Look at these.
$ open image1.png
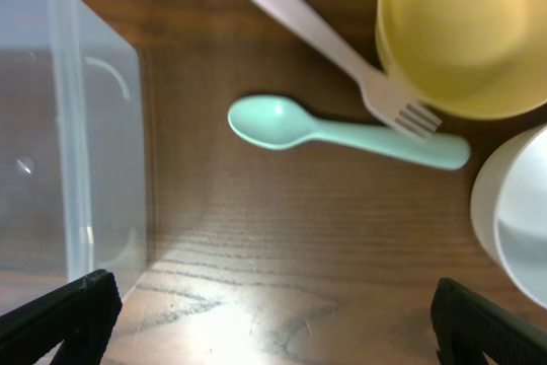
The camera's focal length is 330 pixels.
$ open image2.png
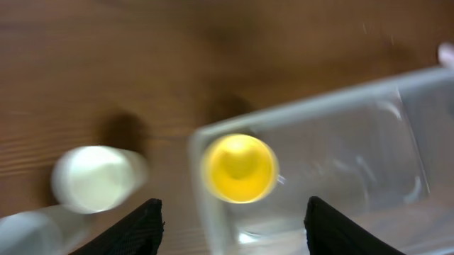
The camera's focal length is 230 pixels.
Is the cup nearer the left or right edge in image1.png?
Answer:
Right.
